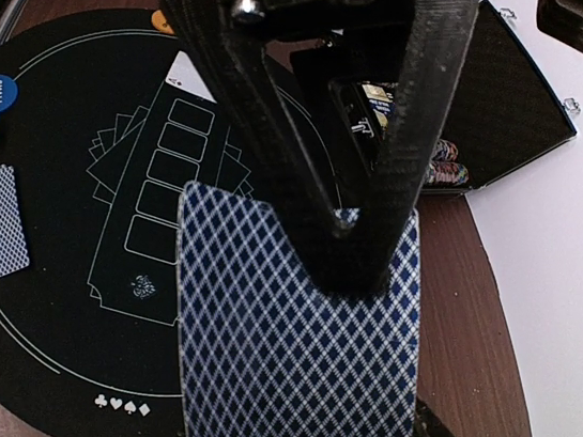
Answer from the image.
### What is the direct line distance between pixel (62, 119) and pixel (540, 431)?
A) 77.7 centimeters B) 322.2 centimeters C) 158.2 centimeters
A) 77.7 centimeters

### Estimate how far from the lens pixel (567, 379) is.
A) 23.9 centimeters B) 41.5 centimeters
B) 41.5 centimeters

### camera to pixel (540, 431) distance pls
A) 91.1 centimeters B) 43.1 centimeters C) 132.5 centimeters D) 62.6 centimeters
B) 43.1 centimeters

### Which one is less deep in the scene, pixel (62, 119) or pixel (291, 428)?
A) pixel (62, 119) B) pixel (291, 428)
B) pixel (291, 428)

